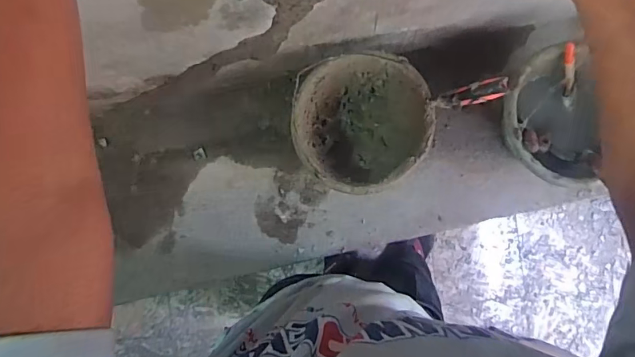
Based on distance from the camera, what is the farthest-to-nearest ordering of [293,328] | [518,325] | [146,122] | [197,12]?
[518,325]
[146,122]
[197,12]
[293,328]

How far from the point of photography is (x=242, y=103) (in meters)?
0.975

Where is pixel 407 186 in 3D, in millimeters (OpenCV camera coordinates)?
(192, 16, 962)

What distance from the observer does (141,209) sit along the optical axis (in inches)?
38.79

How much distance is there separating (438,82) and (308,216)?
1.376ft

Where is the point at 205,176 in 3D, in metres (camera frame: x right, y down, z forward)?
(-0.246, -0.004, 0.992)

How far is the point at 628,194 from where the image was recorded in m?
0.399

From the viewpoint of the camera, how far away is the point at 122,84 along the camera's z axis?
0.857 meters

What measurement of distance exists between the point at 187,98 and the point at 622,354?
0.847 m

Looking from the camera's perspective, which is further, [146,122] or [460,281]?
[460,281]

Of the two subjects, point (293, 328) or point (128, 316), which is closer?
point (293, 328)

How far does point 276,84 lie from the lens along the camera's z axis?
3.207 ft

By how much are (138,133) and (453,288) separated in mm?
1132

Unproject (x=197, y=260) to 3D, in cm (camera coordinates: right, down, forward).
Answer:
(-26.3, 18.0, 99.2)

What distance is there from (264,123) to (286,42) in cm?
22.8

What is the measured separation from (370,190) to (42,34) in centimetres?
64.6

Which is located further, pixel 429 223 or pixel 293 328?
pixel 429 223

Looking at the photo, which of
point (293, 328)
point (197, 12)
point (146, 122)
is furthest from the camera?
point (146, 122)

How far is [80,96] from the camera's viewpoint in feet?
0.829

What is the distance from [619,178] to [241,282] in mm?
1322

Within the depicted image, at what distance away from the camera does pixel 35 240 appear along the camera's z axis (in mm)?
212

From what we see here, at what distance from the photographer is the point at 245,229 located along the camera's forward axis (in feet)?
3.271

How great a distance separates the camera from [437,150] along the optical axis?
0.970 metres
